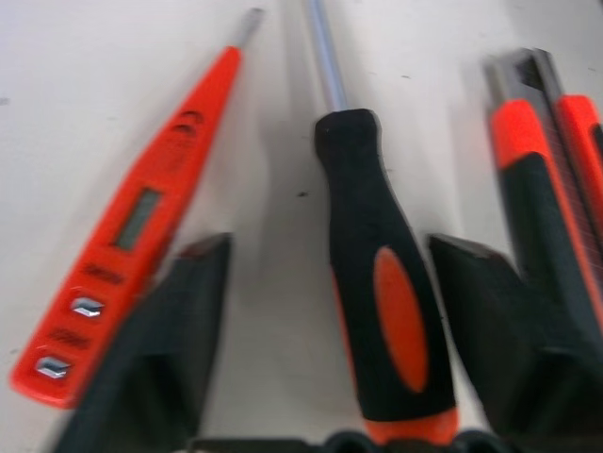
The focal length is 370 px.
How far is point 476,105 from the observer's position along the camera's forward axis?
0.117 meters

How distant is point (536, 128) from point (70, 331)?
13.3 cm

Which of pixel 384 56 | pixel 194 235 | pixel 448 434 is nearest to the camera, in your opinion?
pixel 448 434

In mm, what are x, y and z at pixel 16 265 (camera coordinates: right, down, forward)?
(-70, 9, 90)

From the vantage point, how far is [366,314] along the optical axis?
0.081m

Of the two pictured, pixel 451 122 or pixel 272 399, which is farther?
pixel 451 122

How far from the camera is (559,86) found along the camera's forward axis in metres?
0.115

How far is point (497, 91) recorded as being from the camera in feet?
0.390

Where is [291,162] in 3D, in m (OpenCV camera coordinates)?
(-0.003, -0.019, 0.107)

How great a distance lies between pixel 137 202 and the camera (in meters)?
0.093

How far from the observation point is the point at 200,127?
101 millimetres

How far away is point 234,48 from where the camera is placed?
11.2cm

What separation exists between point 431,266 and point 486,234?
0.022 metres

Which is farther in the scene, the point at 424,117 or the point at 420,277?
the point at 424,117

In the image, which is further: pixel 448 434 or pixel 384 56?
pixel 384 56

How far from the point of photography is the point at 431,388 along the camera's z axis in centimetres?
7.7

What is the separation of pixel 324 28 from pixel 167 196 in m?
0.076

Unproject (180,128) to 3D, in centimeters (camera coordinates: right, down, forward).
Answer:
(-3.2, -2.7, 10.0)

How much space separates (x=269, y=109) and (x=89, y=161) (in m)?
0.053

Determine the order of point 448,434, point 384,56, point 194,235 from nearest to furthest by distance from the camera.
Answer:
point 448,434
point 194,235
point 384,56

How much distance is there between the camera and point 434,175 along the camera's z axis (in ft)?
0.350

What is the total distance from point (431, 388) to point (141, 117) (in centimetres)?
10.3

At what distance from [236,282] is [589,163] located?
102 millimetres
